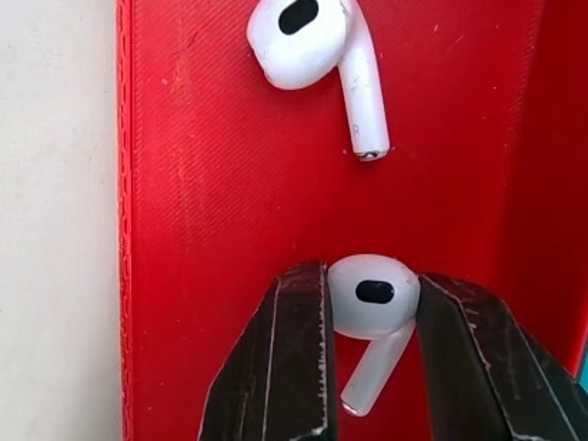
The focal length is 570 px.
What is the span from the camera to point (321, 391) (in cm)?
6.2

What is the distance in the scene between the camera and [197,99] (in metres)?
0.093

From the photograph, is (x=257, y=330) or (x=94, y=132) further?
(x=94, y=132)

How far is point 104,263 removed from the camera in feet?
0.332

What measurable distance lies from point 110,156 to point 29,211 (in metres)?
0.017

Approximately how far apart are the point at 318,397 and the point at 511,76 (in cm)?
7.1

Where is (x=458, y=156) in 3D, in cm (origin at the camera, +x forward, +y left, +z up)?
(10.3, -3.1, 1.2)

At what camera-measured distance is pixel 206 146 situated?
95 mm

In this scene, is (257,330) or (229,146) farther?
(229,146)

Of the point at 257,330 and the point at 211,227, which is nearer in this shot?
the point at 257,330

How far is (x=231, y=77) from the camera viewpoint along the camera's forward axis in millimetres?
93

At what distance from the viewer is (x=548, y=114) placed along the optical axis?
9.6 centimetres

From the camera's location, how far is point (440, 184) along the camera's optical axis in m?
0.104

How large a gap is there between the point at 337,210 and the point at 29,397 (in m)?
0.068

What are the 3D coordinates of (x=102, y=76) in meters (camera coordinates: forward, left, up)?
(0.095, 0.031, 0.023)

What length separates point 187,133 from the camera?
94 millimetres

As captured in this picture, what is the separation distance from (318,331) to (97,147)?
51 millimetres

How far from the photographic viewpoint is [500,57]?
0.099m

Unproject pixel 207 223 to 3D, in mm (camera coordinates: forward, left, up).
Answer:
(99, 15, -1)

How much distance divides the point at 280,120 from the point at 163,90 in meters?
0.019

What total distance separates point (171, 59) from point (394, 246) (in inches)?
2.01
